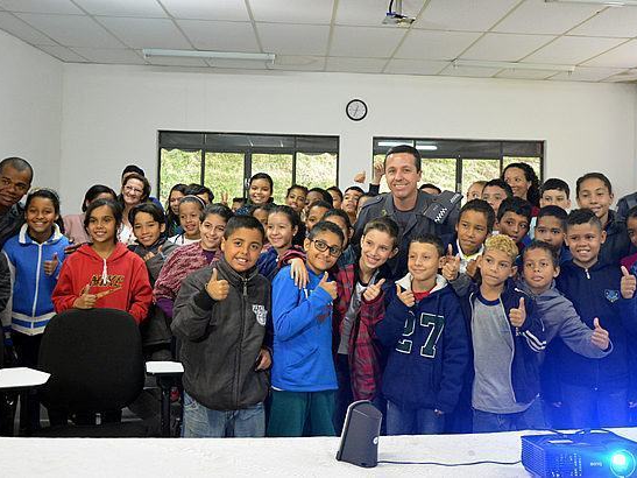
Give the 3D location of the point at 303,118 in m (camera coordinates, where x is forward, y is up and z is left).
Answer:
(7.86, 1.55, 0.19)

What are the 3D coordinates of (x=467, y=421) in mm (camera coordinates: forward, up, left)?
(2563, -777, -636)

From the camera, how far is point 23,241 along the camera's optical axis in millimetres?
3377

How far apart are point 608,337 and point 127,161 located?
21.4 ft

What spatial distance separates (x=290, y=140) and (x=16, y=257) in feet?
16.5

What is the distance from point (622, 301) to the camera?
263 cm

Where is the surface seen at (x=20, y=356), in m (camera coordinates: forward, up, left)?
(3.36, -0.62, 1.59)

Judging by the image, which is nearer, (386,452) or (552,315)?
(386,452)

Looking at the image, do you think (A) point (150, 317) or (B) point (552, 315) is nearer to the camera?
(B) point (552, 315)

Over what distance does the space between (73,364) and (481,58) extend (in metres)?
5.71

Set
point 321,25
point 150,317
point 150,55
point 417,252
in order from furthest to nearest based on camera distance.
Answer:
1. point 150,55
2. point 321,25
3. point 150,317
4. point 417,252

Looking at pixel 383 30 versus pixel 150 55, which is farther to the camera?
pixel 150 55

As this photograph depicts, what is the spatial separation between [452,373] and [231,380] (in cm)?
89

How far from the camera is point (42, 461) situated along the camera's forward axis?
153 cm

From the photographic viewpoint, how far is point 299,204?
18.1 feet

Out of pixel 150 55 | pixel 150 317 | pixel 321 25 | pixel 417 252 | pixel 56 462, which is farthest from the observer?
pixel 150 55

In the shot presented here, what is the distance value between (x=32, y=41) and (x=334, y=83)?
3.45 m

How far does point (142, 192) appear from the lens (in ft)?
14.9

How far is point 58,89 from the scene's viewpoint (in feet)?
25.0

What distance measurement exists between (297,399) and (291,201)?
124 inches

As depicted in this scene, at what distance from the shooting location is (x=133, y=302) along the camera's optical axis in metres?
3.15

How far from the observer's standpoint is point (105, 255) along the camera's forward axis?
320 centimetres

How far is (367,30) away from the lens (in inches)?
231
